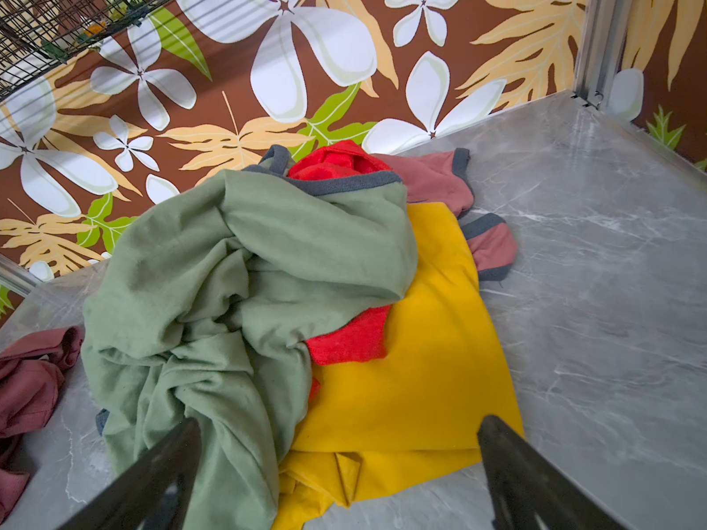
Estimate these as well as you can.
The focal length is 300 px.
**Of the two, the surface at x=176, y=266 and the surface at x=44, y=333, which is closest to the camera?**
surface at x=176, y=266

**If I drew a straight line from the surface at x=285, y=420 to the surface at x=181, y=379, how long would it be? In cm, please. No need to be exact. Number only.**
7

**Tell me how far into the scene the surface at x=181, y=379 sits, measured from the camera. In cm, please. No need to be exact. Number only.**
18

